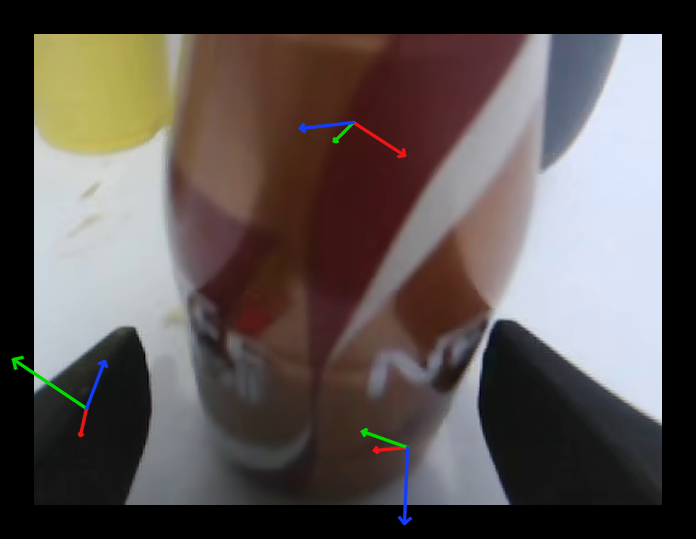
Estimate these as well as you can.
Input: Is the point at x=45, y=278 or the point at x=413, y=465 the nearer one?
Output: point at x=413, y=465
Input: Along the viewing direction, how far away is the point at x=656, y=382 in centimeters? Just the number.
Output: 15.6
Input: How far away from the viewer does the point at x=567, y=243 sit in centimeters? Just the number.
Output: 18.5
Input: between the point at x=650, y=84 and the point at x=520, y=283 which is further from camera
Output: point at x=650, y=84
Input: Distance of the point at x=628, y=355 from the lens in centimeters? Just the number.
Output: 16.0
